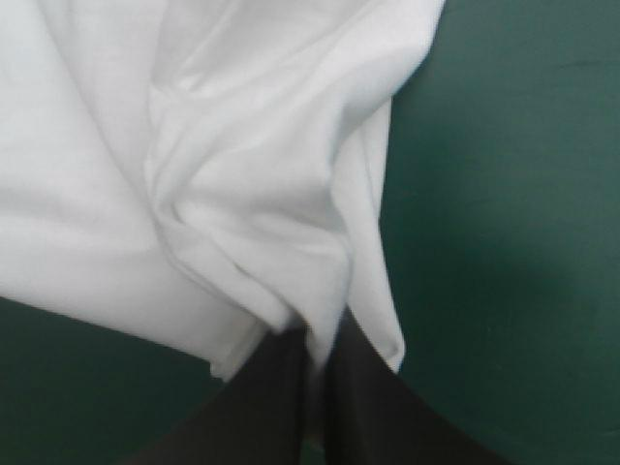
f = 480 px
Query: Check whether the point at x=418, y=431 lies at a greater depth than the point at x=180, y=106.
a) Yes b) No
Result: b
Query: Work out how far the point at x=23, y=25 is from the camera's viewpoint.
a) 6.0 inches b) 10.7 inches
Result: a
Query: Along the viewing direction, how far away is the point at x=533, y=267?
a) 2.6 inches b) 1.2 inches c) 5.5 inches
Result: c
